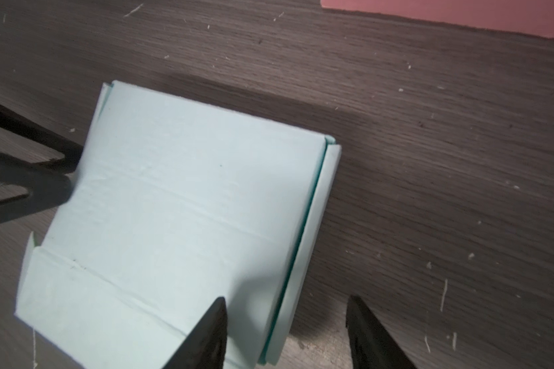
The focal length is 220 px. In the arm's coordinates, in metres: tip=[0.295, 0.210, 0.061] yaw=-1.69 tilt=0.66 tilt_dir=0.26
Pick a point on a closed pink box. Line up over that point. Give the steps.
Closed pink box: pixel (467, 6)
Where the gripper would land: (295, 303)
Offset right in the picture ≈ 0.087 m
Offset up in the picture ≈ 0.138 m
Picture right, in the arm's axes = (cos(yaw), sin(yaw)) = (cos(-1.69), sin(-1.69)) = (-0.119, -0.993)
Picture up, in the arm's axes = (-sin(yaw), cos(yaw)) = (0.993, -0.119)
Move = offset right × picture right + offset up × picture up = 0.087 × (-0.119, -0.993) + 0.138 × (0.993, -0.119) = (0.127, -0.103) m
New position = tip + move = (0.295, 0.210) + (0.127, -0.103) = (0.422, 0.107) m
Distance to move = √(0.127² + (-0.103)²) = 0.164 m
Lined up to begin with (within 0.02 m)? 0.164 ≥ 0.02, so no
